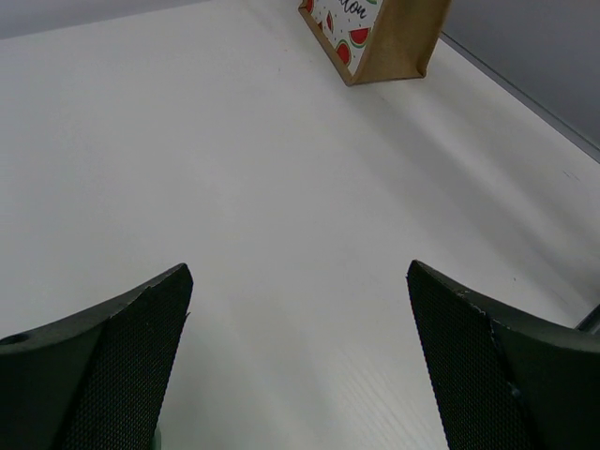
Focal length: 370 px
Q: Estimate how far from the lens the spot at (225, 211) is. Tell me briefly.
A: Estimated at 0.382 m.
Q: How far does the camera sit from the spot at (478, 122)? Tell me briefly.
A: Looks like 0.523 m.
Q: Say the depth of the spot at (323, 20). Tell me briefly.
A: About 0.560 m from the camera.
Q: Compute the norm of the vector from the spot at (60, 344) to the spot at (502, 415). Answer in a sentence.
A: It comes to 0.094 m.
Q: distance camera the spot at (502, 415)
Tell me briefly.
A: About 0.079 m from the camera.
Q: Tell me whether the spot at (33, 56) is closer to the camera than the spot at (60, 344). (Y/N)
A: N.
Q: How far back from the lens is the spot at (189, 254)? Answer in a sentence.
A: The spot at (189, 254) sits about 0.351 m away.
